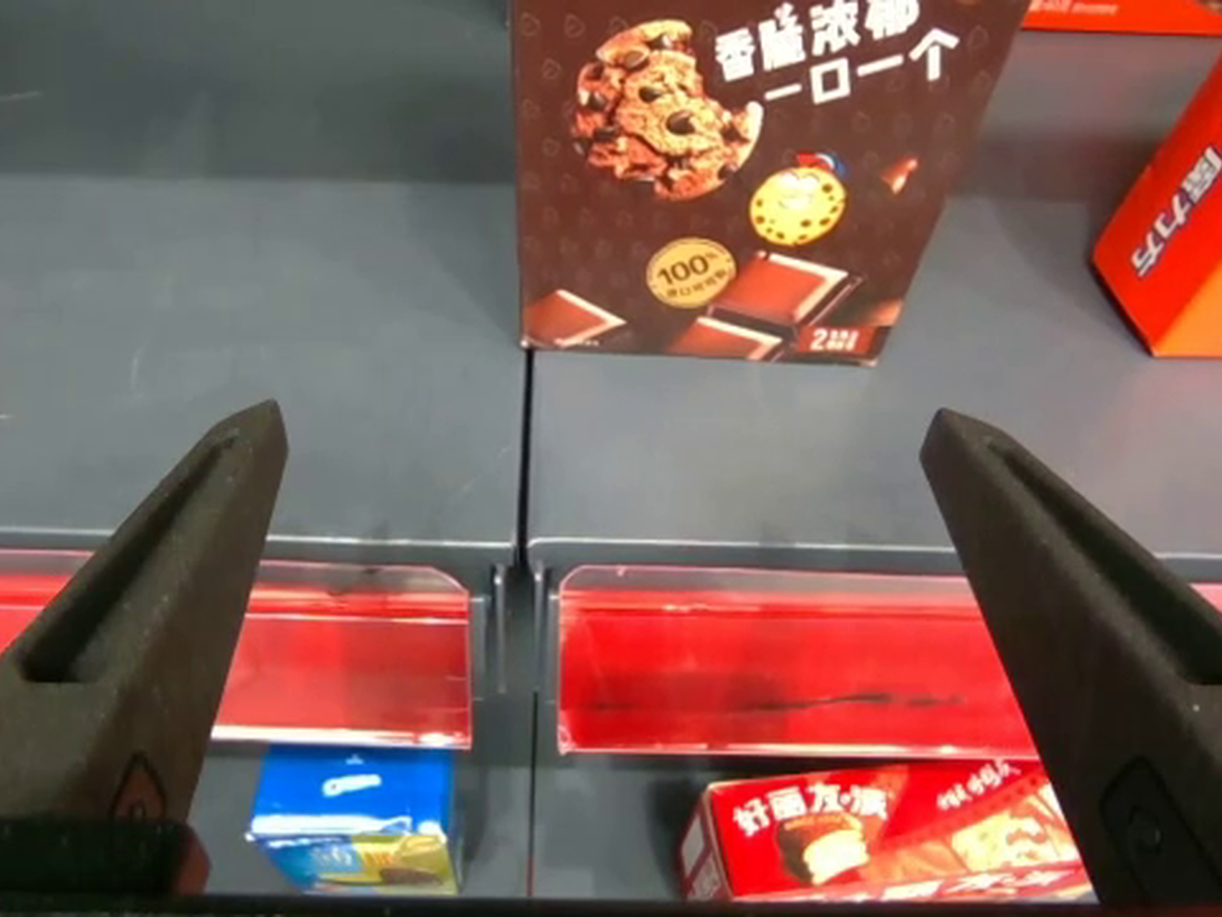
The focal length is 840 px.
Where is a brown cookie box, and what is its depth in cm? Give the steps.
Location: (744, 166)
Edge pixels: (518, 183), (953, 183)
Size in the image = 953 - 518 = 435 px
Physical size ≈ 9.3 cm
Depth = focal length * physical size / size in the image = 840 * 9.3 / 435 = 18.0 cm
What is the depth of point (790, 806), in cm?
44.8
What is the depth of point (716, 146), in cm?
17.2
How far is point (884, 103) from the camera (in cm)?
16.4
